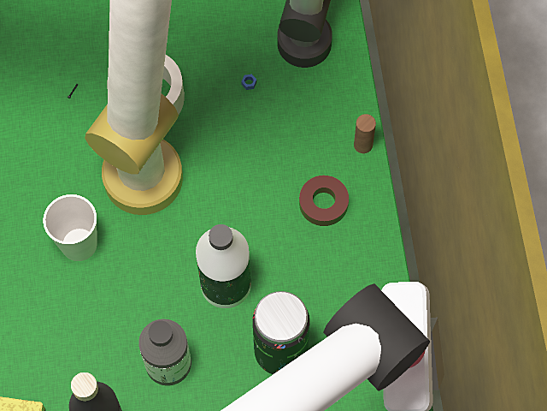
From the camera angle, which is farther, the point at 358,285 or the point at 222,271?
the point at 358,285

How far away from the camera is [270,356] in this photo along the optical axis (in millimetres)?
1853

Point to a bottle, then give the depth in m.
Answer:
(224, 266), 1.838 m

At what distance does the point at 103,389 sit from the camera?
5.758 ft

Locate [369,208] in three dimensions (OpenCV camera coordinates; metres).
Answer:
(0.135, 0.004, 2.023)

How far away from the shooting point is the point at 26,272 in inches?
78.32

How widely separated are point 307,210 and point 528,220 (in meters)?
0.375

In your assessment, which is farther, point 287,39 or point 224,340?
point 287,39

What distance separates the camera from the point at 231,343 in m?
1.949

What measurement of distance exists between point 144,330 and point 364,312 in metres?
0.434

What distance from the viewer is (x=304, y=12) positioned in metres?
1.989

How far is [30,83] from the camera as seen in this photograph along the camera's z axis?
6.891 ft

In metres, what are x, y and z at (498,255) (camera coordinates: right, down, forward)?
(0.294, 0.065, 1.881)

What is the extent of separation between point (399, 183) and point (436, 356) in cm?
97.0

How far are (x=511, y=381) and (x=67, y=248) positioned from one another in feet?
2.018

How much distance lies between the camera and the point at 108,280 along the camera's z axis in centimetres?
198.4

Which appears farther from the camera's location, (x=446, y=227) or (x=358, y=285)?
(x=446, y=227)

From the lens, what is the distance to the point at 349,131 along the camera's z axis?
206.9cm
